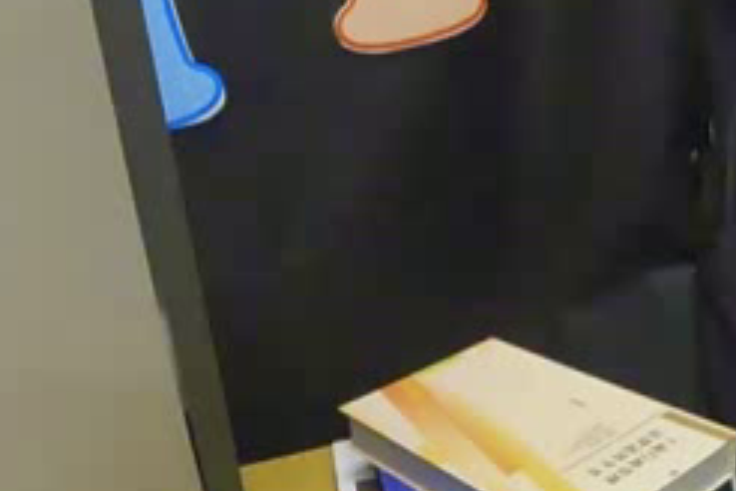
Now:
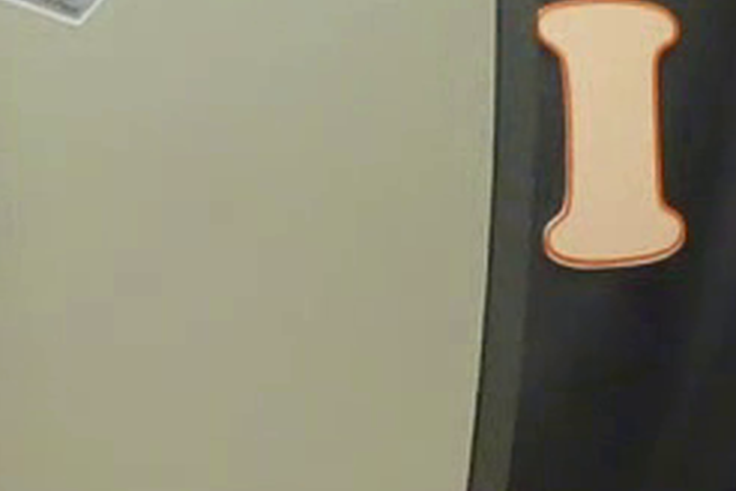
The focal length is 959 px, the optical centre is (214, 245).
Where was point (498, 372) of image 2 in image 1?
[152, 169]
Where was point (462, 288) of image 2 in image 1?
[81, 87]
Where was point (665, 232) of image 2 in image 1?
[465, 1]
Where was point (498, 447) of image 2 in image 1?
[180, 249]
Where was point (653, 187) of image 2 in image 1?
out of view
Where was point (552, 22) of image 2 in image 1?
out of view
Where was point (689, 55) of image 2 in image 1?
out of view
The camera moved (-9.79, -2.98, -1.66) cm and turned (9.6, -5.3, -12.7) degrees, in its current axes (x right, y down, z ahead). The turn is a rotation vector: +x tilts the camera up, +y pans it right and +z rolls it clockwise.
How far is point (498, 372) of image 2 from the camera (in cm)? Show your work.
Same point in image 1: (152, 169)
Lens distortion: too large to triangulate
Estimated depth ~ 35.1 cm
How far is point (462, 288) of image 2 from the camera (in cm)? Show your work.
Same point in image 1: (81, 87)
Lens distortion: too large to triangulate
Estimated depth ~ 34.5 cm
